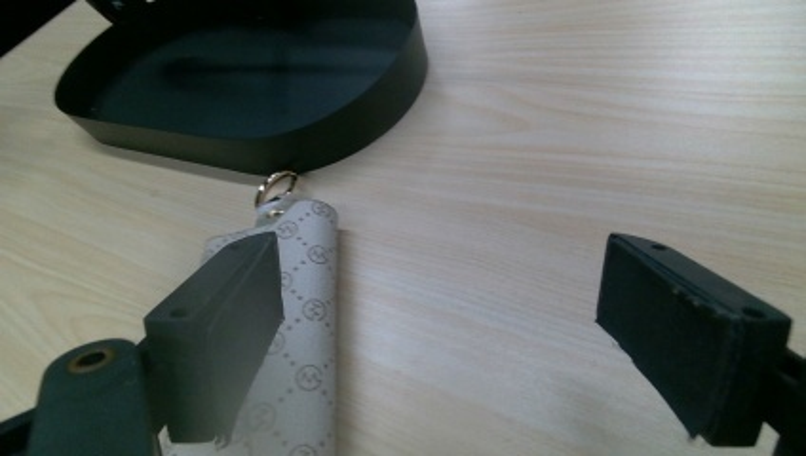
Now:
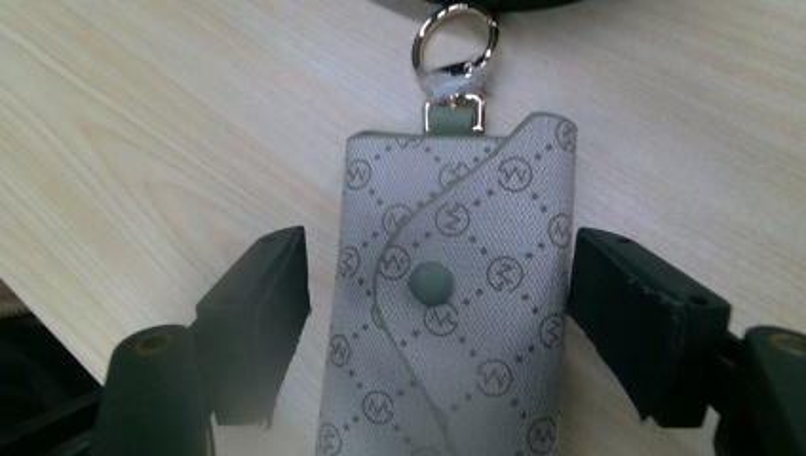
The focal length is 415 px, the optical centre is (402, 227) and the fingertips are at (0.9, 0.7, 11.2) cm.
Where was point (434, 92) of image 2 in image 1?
[260, 210]
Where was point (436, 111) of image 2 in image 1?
[260, 219]
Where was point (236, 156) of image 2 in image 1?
[141, 285]
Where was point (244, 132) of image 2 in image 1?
[149, 269]
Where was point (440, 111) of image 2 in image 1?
[262, 219]
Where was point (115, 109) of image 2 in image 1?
[61, 278]
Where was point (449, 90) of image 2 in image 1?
[268, 208]
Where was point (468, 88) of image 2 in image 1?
[278, 205]
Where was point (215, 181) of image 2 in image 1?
[124, 305]
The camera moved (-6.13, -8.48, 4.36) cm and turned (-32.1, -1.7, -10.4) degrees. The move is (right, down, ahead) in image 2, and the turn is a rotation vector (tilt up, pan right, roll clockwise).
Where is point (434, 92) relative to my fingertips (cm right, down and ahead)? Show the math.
Match in image 1: (260, 210)
Lens distortion: small
Corrected for the turn = (260, 210) rotated by (32.1, 1.7, 10.4) degrees = (274, -88)
Parallax in y = -88 - 92 = -180 px
Pixels from centre = -88 - 227 = -315 px
Depth = (focal length · move down - pixels from centre · move ahead) / parallax = (415 · (-8.48) - (-315) · 4.36) / (-180) = (-3519.2 - (-1373.4)) / (-180) = -2145.8 / (-180) = 11.9 cm
Right of the camera = (x - centre x) · depth / focal length = (434 - 402) · 11.9 / 415 = 0.9 cm
Down from the camera = (y - centre y) · depth / focal length = (92 - 227) · 11.9 / 415 = -3.9 cm
From the fingertips = (right, down, depth) - fingertips = (0.9, -3.9, 11.9) - (0.9, 0.7, 11.2) = (0.0, -4.6, 0.7) cm
Would the fingertips close on that exact spot? no
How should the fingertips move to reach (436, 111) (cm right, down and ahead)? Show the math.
Match in image 1: (260, 219)
Lens distortion: small
Corrected for the turn = (260, 219) rotated by (32.1, 1.7, 10.4) degrees = (274, -75)
Parallax in y = -75 - 111 = -186 px
Pixels from centre = -75 - 227 = -302 px
Depth = (focal length · move down - pixels from centre · move ahead) / parallax = (415 · (-8.48) - (-302) · 4.36) / (-186) = (-3519.2 - (-1316.72)) / (-186) = -2202.48 / (-186) = 11.8 cm
Right of the camera = (x - centre x) · depth / focal length = (436 - 402) · 11.8 / 415 = 1.0 cm
Down from the camera = (y - centre y) · depth / focal length = (111 - 227) · 11.8 / 415 = -3.3 cm
From the fingertips = (right, down, depth) - fingertips = (1.0, -3.3, 11.8) - (0.9, 0.7, 11.2) = (0.1, -4.0, 0.6) cm
Would the fingertips close on that exact spot? no
